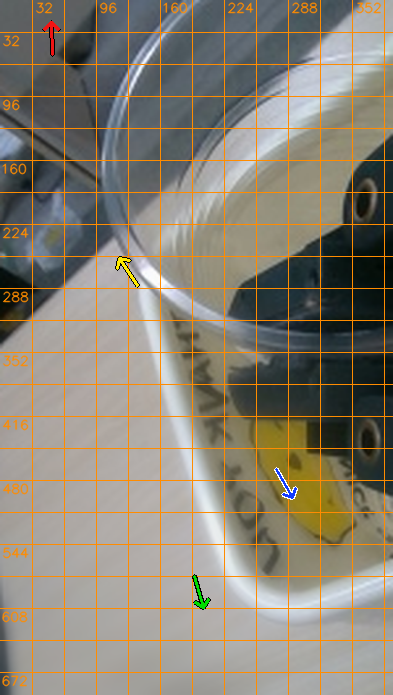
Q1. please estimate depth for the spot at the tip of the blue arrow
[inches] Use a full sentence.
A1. In this image, the depth of the spot at the tip of the blue arrow is roughly 8.7 inches.

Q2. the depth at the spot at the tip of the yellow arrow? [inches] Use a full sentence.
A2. Along the camera's viewing axis, the spot at the tip of the yellow arrow is 20.0 inches out.

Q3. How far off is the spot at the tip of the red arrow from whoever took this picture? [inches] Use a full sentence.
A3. In camera coordinates, the spot at the tip of the red arrow has a depth of 56.4 inches.

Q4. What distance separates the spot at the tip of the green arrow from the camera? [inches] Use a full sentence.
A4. The camera is separated from the spot at the tip of the green arrow by 13.2 inches.

